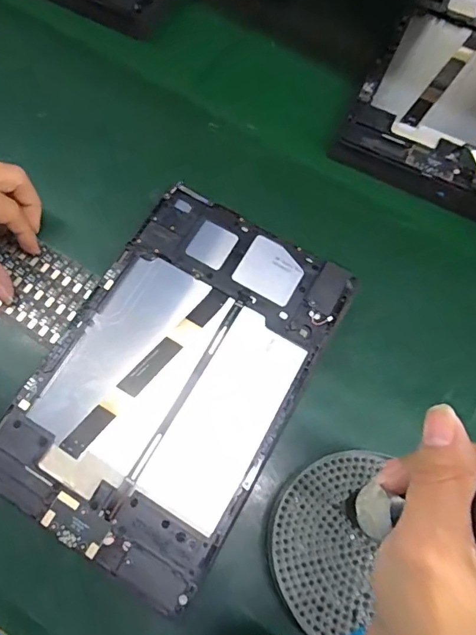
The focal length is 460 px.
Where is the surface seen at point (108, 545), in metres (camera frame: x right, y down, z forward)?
(-0.075, 0.130, 0.259)

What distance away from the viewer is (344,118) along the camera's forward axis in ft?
1.311

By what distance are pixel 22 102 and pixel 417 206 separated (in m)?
0.347

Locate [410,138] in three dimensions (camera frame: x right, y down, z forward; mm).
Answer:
(137, -147, 403)

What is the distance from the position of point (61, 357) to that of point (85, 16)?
337 mm

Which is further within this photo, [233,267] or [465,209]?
[465,209]

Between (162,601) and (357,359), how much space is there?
0.665ft

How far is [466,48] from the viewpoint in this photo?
456 millimetres

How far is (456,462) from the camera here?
7.54 inches

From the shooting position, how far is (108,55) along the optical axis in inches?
16.29

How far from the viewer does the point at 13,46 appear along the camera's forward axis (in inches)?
15.93

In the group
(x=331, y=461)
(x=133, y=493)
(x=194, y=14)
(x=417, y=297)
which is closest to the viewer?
(x=133, y=493)

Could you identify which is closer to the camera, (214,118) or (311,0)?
(214,118)

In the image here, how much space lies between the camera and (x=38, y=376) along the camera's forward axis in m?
0.282

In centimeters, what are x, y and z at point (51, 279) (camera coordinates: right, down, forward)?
(-14.1, -2.9, 33.2)

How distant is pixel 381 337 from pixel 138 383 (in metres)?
0.184

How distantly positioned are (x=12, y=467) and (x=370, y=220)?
31.9 cm

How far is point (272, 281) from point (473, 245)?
0.558 ft

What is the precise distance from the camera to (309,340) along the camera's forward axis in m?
0.318

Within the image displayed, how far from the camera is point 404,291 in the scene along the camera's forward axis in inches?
14.98

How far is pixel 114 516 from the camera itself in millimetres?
264

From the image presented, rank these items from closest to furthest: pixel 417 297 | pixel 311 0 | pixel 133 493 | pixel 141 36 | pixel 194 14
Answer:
pixel 133 493, pixel 417 297, pixel 141 36, pixel 194 14, pixel 311 0

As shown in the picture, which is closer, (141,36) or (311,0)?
(141,36)
